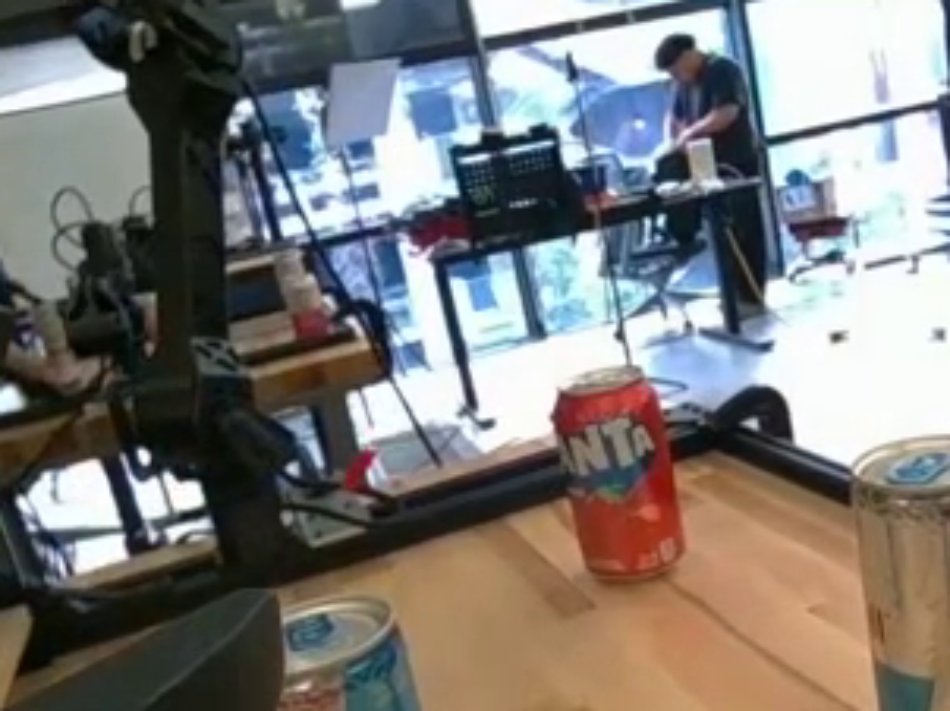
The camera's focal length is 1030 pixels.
Would a rightward swipe starting at the silver can at column 932, row 486, as seen by the camera, head toward the red can at column 611, row 432?
[A] yes [B] no
B
When the wrist drifts left in the image from above the silver can at column 932, row 486, is it going toward or away from the red can at column 611, row 432?
[A] away from [B] toward
B
Would a depth camera at this viewpoint give the red can at column 611, row 432 a greater depth reading than the silver can at column 932, row 486?
[A] no [B] yes
B
